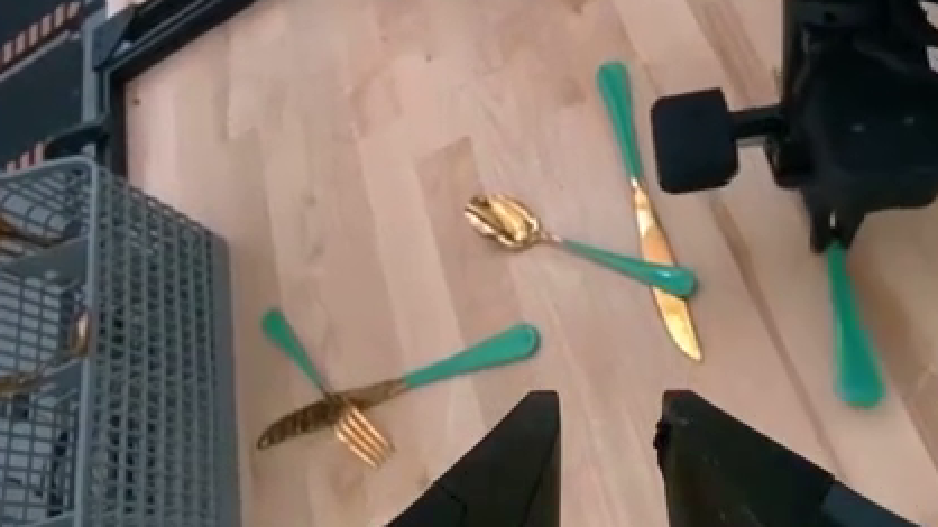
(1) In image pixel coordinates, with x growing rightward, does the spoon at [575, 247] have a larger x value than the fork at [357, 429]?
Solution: Yes.
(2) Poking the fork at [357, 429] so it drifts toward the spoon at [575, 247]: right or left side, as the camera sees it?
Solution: Left.
